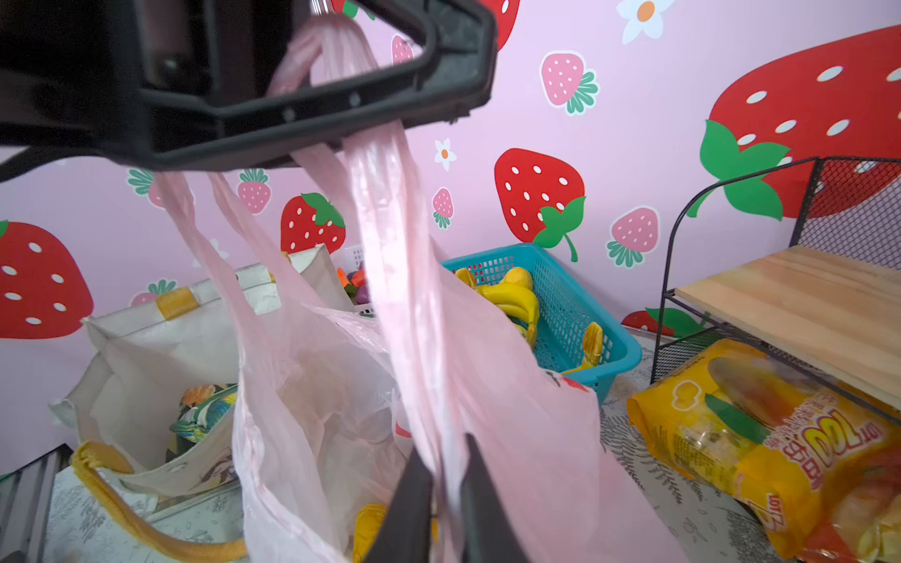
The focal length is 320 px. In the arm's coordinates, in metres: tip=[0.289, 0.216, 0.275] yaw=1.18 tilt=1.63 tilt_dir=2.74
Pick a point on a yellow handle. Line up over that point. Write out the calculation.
Yellow handle: pixel (92, 456)
Where the gripper would land: (442, 454)
Gap right in the image ≈ -0.307 m
Gap up in the image ≈ 0.118 m
Image right, in the arm's axes = (cos(yaw), sin(yaw)) = (cos(1.18), sin(1.18)) = (0.381, 0.925)
Image up, in the arm's axes = (-sin(yaw), cos(yaw)) = (-0.925, 0.381)
Move = gap right · image right + gap up · image up = -0.307 · (0.381, 0.925) + 0.118 · (-0.925, 0.381) = (-0.226, -0.239) m
New position = tip + move = (0.289, 0.216) + (-0.226, -0.239) = (0.063, -0.023) m
Length of the move = √((-0.226)² + (-0.239)²) = 0.329 m
Lined up before the move (within 0.02 m)? 0.329 ≥ 0.02, so no
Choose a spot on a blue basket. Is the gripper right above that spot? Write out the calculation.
Blue basket: pixel (570, 308)
Where the gripper would land: (442, 454)
Gap right in the image ≈ 0.161 m
Gap up in the image ≈ 0.338 m
Image right, in the arm's axes = (cos(yaw), sin(yaw)) = (cos(1.18), sin(1.18)) = (0.381, 0.925)
Image up, in the arm's axes = (-sin(yaw), cos(yaw)) = (-0.925, 0.381)
Move = gap right · image right + gap up · image up = 0.161 · (0.381, 0.925) + 0.338 · (-0.925, 0.381) = (-0.251, 0.278) m
New position = tip + move = (0.289, 0.216) + (-0.251, 0.278) = (0.038, 0.494) m
Length of the move = √((-0.251)² + 0.278²) = 0.375 m
Lined up (within 0.02 m)? 0.375 ≥ 0.02, so no
